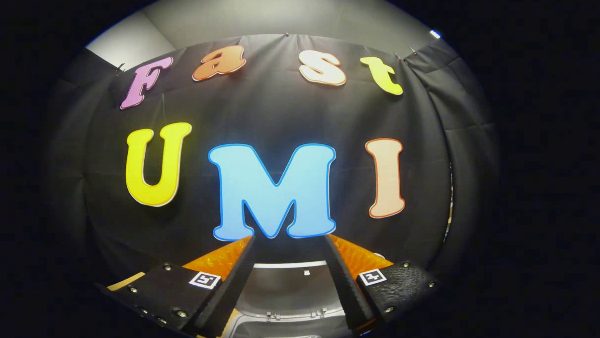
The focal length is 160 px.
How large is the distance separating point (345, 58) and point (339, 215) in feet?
2.23

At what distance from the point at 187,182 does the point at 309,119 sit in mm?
400

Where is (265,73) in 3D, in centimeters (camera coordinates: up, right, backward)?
(36.4, -10.9, -43.2)

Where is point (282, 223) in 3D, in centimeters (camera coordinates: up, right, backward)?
(-15.8, -4.3, -38.4)

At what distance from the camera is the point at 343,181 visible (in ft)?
1.42

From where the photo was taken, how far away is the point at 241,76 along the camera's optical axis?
16.42 inches

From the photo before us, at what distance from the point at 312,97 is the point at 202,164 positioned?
0.39 metres

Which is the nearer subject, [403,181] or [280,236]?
[280,236]

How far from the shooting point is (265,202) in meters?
0.38

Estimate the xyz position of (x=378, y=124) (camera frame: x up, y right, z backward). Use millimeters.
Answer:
(170, 270, -476)

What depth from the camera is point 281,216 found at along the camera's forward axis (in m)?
0.39

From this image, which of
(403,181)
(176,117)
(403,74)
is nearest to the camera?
(176,117)

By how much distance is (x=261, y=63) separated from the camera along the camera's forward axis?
1.426 feet

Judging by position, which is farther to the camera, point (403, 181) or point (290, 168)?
point (403, 181)

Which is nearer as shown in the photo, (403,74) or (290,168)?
(290,168)

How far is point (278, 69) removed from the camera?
441mm

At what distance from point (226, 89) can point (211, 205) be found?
0.40 m

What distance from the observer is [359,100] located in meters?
0.47

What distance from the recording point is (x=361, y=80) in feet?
1.60

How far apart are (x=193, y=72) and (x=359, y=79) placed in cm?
64.3

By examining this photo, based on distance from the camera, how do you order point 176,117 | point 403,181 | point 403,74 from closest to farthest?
point 176,117
point 403,181
point 403,74

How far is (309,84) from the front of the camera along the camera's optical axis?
0.45 metres

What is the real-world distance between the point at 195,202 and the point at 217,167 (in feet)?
0.42
